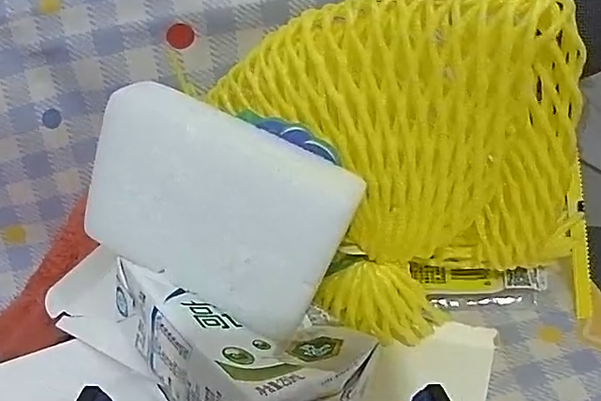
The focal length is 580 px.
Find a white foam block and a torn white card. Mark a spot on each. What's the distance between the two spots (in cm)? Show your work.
White foam block: at (197, 196), depth ≈ 21.3 cm
Torn white card: at (452, 357), depth ≈ 25.9 cm
Difference across the image ≈ 13.4 cm
Depth difference = 25.9 - 21.3 = 4.6 cm
Straight-line distance = √(difference across the image² + depth difference²) = √(13.4² + 4.6²) = 14.2 cm
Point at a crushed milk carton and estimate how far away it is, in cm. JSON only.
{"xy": [260, 399], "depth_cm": 18.5}
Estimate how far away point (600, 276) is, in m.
0.290
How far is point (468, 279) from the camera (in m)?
0.287
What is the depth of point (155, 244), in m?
0.230
